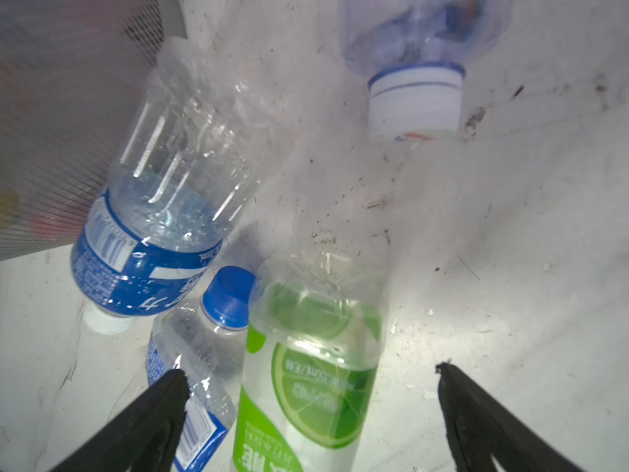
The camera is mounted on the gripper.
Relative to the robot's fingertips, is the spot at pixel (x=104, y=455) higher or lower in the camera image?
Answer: lower
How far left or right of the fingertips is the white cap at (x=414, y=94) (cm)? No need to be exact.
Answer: 4 to the right
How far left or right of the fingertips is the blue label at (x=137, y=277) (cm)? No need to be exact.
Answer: 8 to the left
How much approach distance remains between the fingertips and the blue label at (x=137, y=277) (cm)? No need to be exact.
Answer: 4
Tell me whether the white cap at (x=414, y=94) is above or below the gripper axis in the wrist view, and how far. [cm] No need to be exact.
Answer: 9 up
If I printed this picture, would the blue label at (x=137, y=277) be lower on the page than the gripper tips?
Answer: no
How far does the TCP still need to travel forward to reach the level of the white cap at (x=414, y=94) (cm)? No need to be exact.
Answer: 3
